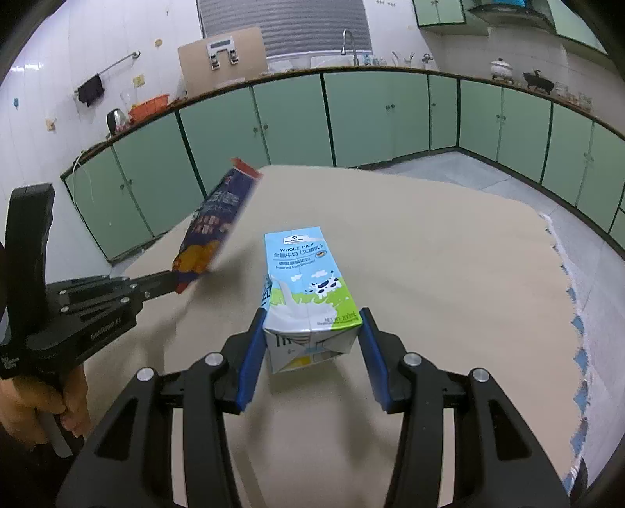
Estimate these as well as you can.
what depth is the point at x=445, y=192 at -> 310 mm
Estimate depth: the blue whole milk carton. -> 129 mm
